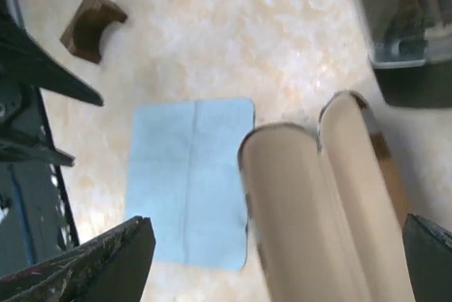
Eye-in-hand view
the light blue cloth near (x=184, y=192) fingertip range: 22.9 cm
